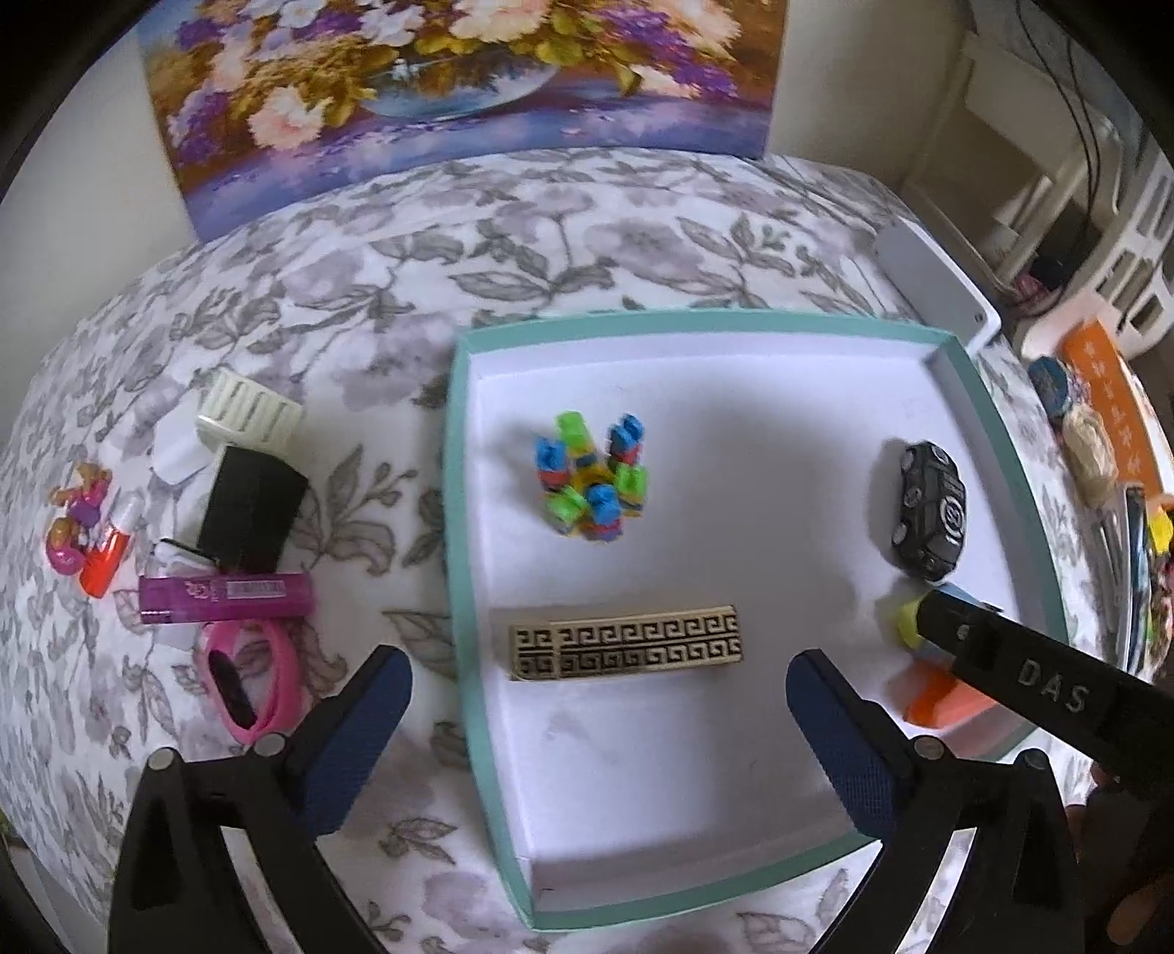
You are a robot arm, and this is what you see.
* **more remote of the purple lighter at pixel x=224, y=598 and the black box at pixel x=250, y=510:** The black box.
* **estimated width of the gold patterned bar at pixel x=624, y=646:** 0.019 m.
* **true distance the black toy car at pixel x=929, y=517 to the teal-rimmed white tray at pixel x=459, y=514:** 0.192 m.
